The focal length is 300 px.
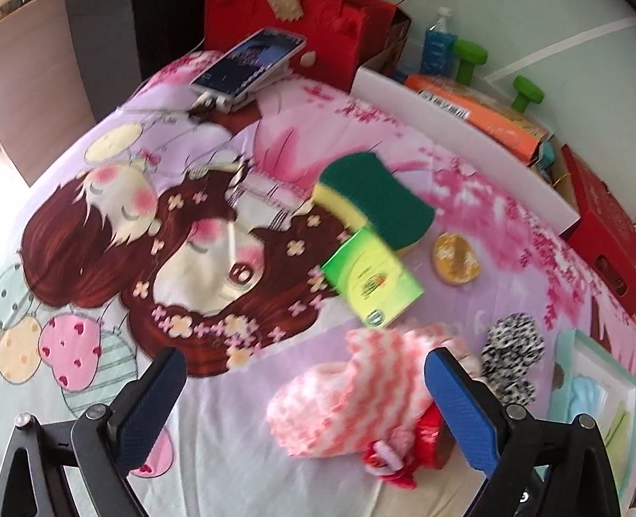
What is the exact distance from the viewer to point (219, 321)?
0.637 ft

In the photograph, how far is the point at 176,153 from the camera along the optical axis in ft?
0.800

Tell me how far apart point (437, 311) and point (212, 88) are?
335mm

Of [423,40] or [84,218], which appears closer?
[84,218]

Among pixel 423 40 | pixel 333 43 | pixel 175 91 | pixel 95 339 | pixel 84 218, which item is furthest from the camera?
pixel 423 40

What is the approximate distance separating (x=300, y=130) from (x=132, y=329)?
258 millimetres

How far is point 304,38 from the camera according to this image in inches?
12.93

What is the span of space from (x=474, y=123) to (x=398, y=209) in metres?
0.252

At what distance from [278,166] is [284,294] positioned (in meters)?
0.131

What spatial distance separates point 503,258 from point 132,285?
36.0cm

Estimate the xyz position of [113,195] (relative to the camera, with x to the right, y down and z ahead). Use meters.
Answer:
(-0.177, -0.056, 0.207)

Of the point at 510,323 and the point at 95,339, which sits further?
the point at 510,323

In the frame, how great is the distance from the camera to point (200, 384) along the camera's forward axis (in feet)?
0.559

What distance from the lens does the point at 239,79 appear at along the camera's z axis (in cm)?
29.4

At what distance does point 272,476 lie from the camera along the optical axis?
15.1 cm

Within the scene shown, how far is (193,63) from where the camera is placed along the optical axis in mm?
325

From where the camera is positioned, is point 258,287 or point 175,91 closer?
point 258,287

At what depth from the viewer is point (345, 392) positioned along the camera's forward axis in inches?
5.76

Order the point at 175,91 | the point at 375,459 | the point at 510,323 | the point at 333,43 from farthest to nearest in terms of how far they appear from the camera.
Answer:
the point at 333,43
the point at 175,91
the point at 510,323
the point at 375,459

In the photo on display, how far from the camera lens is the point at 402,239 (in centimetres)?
22.5

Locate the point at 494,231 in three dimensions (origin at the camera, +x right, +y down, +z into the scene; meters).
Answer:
(0.207, -0.033, 0.300)

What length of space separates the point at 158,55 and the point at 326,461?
2.043 ft

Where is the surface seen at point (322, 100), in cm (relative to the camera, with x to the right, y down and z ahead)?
(0.8, -20.4, 34.3)
